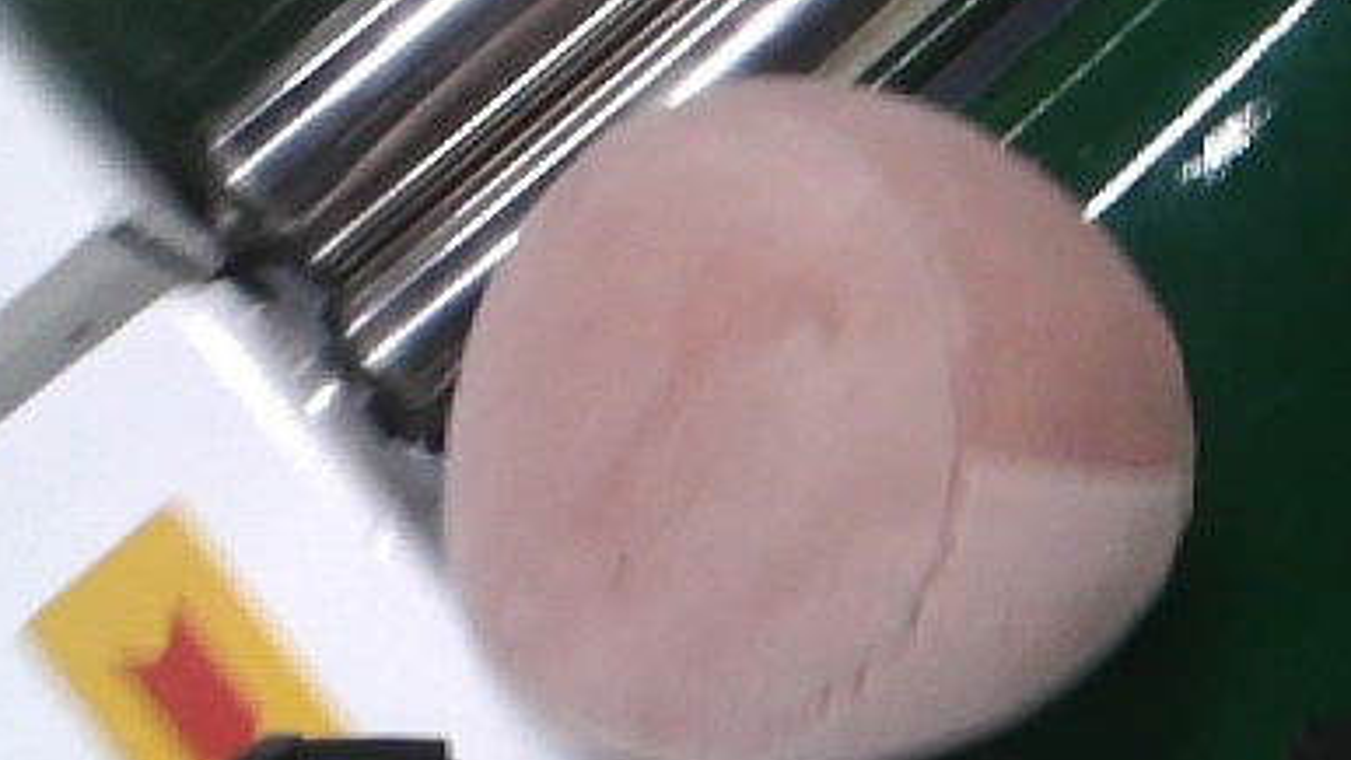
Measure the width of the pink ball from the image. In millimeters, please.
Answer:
~93 mm
